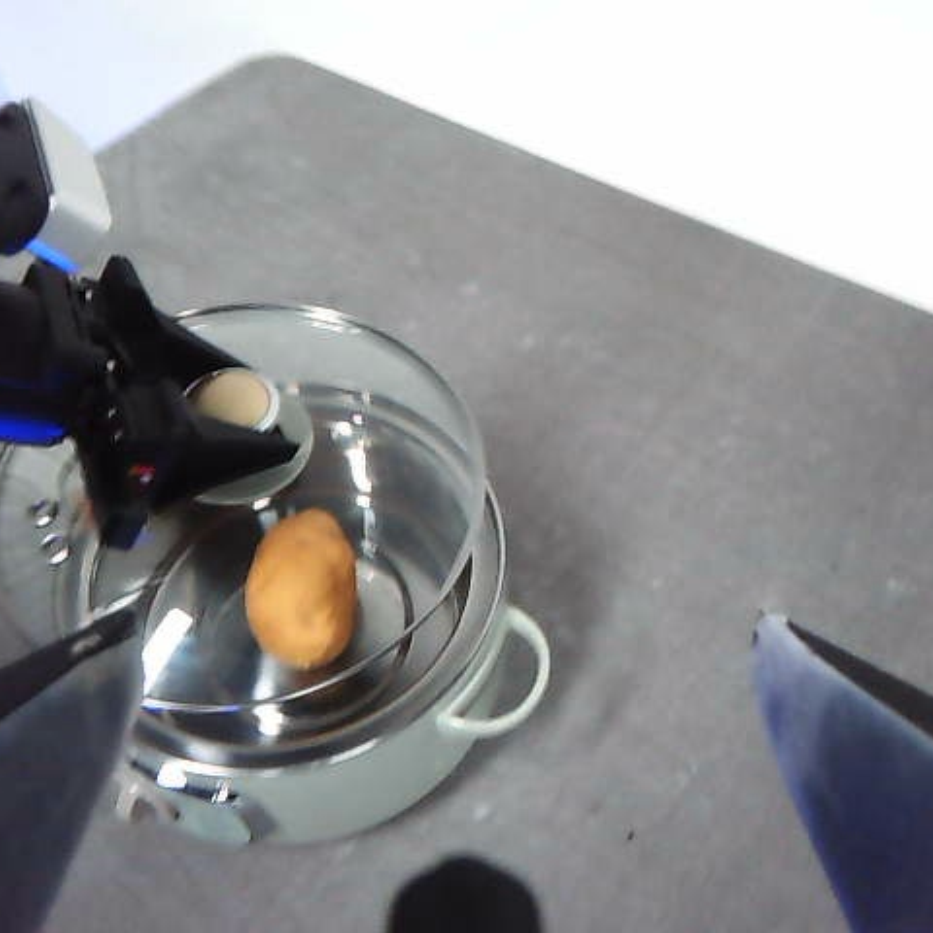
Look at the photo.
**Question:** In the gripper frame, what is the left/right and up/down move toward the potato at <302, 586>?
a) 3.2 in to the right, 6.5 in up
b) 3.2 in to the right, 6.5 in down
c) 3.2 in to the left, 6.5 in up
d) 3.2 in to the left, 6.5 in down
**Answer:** d) 3.2 in to the left, 6.5 in down

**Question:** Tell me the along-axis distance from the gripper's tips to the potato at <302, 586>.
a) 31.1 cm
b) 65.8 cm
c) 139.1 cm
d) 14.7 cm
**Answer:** a) 31.1 cm

